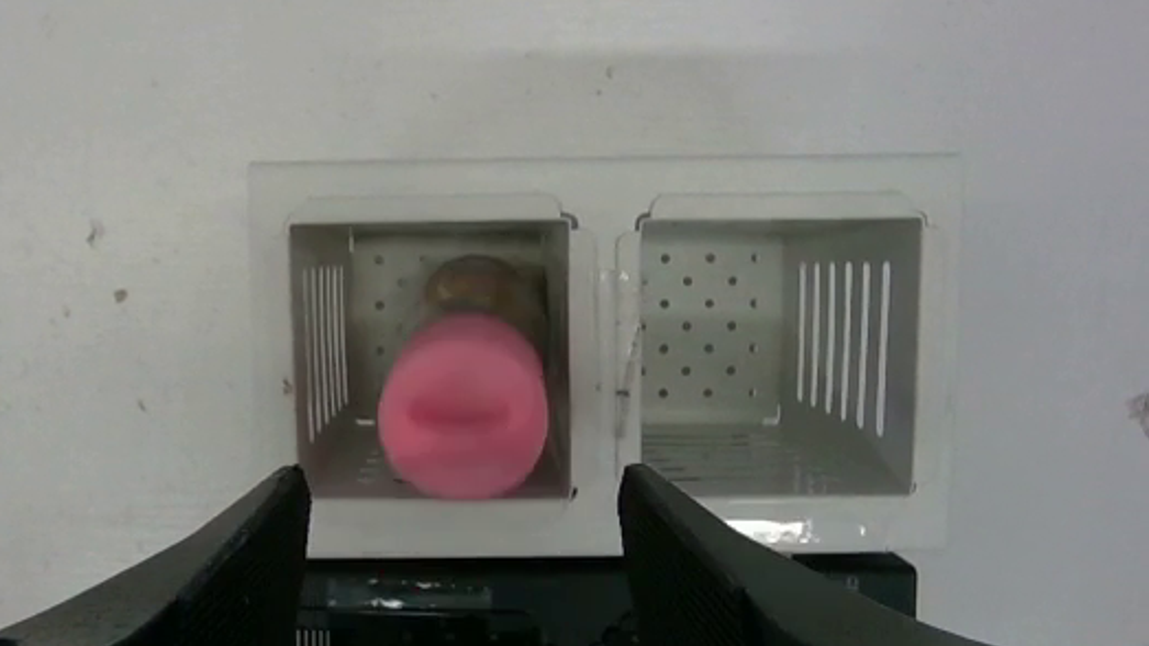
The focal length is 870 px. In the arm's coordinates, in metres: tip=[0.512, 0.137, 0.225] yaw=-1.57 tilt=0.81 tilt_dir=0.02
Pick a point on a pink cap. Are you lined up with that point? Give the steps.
Pink cap: pixel (462, 411)
Spot straight below the gripper: (470, 417)
Error right in the image ≈ -0.002 m
Error up in the image ≈ 0.001 m
Image right, in the arm's axes = (cos(yaw), sin(yaw)) = (cos(-1.57), sin(-1.57)) = (0.001, -1.000)
Image up, in the arm's axes = (-sin(yaw), cos(yaw)) = (1.000, 0.001)
Move = error right · image right + error up · image up = -0.002 · (0.001, -1.000) + 0.001 · (1.000, 0.001) = (0.001, 0.002) m
New position = tip + move = (0.512, 0.137) + (0.001, 0.002) = (0.513, 0.139) m
Distance to move = √(0.001² + 0.002²) = 0.002 m
Lined up (within 0.02 m)? 0.002 < 0.02, so yes
